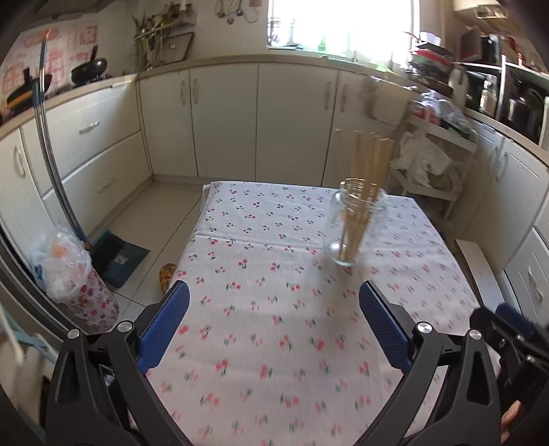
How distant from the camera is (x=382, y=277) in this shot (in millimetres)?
294

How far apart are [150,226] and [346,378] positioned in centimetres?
109.2

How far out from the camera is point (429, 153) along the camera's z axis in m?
0.681

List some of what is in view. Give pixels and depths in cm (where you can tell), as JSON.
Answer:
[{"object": "cherry-print tablecloth", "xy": [274, 308], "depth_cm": 25.0}, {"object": "clear glass jar", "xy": [357, 226]}, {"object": "dustpan", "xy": [116, 254], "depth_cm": 69.0}]

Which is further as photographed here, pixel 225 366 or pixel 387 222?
pixel 387 222

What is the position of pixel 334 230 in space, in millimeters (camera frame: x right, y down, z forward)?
(89, 10, 300)

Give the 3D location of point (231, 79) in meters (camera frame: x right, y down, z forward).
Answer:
(-0.205, -0.703, 0.844)

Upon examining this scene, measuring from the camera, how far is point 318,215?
409 mm

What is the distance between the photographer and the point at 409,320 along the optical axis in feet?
0.229

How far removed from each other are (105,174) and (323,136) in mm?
1163

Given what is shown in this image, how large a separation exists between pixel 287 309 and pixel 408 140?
2.931ft

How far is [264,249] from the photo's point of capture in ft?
1.082

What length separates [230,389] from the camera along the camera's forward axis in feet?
0.535

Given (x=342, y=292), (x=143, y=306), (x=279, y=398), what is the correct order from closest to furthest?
(x=279, y=398), (x=342, y=292), (x=143, y=306)

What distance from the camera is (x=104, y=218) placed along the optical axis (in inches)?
35.04

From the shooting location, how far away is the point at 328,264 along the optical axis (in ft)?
1.027

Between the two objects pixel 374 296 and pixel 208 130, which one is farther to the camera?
pixel 208 130

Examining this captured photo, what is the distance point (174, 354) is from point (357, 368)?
8.13 inches
